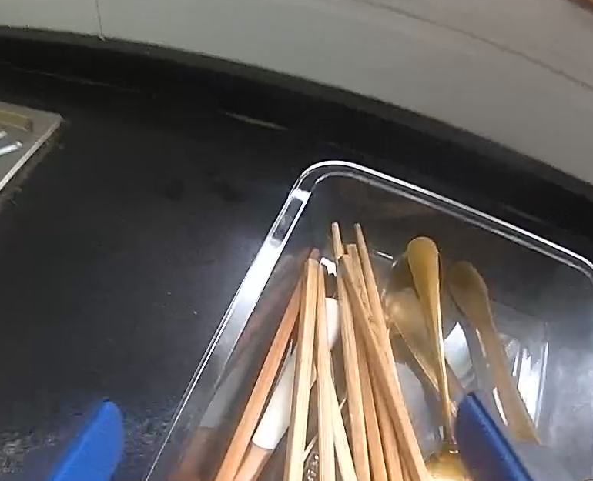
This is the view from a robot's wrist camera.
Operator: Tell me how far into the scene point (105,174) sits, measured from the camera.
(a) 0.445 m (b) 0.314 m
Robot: b
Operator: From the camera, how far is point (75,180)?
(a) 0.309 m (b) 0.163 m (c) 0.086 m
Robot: a
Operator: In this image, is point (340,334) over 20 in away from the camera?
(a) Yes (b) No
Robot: b
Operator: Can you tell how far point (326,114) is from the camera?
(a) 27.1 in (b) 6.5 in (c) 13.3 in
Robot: c
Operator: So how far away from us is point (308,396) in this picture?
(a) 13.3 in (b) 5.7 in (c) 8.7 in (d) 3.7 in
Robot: c
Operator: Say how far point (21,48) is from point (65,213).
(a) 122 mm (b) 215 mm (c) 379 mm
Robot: b
